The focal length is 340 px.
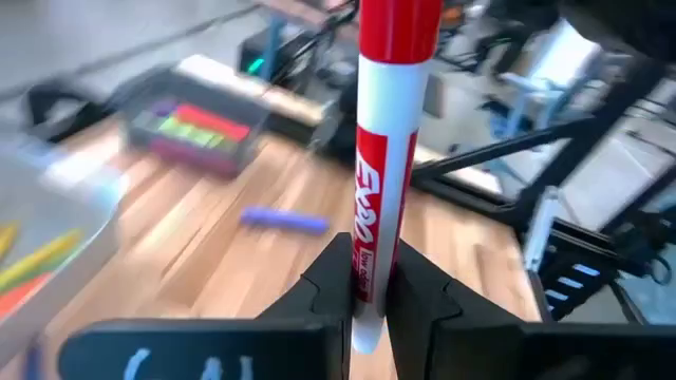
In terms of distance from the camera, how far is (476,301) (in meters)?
0.066

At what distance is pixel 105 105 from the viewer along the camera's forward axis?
0.516 meters

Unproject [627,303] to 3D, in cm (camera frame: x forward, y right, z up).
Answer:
(214.2, 182.1, -69.9)

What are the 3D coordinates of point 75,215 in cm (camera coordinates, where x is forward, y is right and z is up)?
(37.0, -29.0, -2.5)

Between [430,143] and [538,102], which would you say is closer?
[538,102]

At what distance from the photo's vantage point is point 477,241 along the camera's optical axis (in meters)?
0.602

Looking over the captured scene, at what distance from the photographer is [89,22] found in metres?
2.499

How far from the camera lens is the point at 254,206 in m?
0.493

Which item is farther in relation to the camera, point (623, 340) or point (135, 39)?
point (135, 39)

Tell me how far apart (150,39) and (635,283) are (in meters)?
3.849

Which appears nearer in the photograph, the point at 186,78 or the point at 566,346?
the point at 566,346

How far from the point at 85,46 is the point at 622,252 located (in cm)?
294.0

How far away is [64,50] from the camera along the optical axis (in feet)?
6.976

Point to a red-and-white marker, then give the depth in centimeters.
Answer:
(386, 158), 6.3 centimeters

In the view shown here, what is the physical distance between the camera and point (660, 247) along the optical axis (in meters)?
0.633

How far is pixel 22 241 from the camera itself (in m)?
0.343

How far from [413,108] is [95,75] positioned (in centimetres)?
257.7

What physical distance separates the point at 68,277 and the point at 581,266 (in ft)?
2.692
